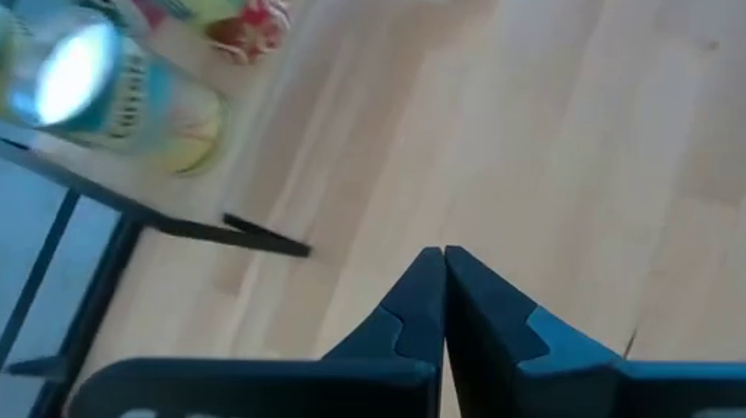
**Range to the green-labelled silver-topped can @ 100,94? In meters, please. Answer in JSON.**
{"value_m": 0.233}

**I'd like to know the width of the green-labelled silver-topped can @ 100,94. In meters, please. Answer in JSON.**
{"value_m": 0.060}

